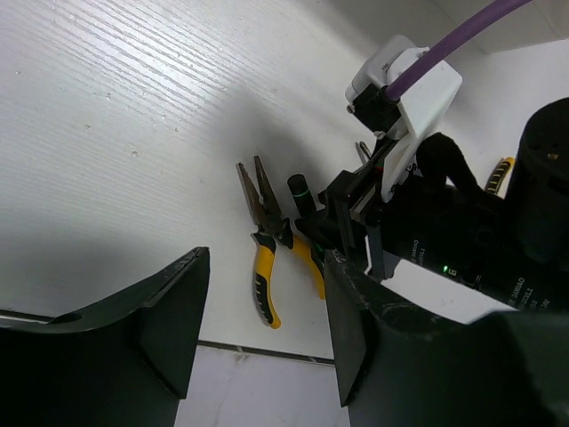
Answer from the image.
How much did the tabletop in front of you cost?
I can't tell what the tabletop cost from a photo.

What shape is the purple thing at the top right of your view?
It is long and thin, with a gentle curve, like a cable or tube.

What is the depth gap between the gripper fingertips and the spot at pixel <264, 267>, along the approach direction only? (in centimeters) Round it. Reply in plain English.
The remaining forward travel before the fingers are even with the spot at pixel <264, 267> is 8 centimeters.

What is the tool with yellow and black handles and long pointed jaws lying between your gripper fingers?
It is a pair of needle-nose pliers.

